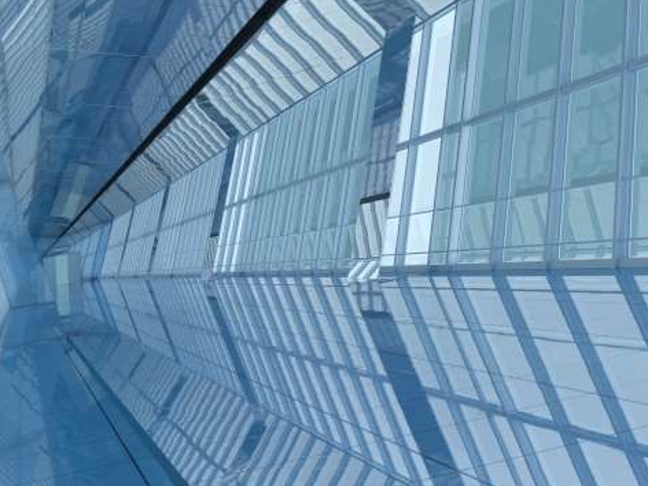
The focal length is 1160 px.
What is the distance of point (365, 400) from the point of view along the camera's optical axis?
23.4ft

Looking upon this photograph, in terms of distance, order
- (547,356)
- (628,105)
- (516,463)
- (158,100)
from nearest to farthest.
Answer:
(516,463) < (547,356) < (628,105) < (158,100)

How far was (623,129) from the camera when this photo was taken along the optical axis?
47.0ft

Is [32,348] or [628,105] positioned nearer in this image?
[628,105]

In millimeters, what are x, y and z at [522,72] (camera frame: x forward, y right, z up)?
(38628, 6432, 5173)

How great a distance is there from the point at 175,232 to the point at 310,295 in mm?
38983

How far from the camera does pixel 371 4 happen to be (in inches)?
689

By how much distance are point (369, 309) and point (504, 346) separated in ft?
18.9

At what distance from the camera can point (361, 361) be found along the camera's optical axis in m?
9.07

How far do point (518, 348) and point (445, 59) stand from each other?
12958 mm

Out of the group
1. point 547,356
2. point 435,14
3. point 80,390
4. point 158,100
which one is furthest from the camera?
point 158,100

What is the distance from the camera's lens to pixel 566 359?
7349 millimetres

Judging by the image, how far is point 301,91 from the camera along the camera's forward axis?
30.7m

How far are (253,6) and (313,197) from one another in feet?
127

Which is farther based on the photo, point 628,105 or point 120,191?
point 120,191

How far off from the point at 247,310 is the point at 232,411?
10.5 metres

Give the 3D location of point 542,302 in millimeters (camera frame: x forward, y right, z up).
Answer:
(11310, 1972, -517)

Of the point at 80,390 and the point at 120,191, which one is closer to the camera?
the point at 80,390

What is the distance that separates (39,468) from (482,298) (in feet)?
22.8

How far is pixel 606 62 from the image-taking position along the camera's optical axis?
124 feet

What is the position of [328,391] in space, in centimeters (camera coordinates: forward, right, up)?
(775, 4, -82)

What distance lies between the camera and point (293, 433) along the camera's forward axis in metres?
6.45

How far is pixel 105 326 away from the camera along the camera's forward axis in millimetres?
20727
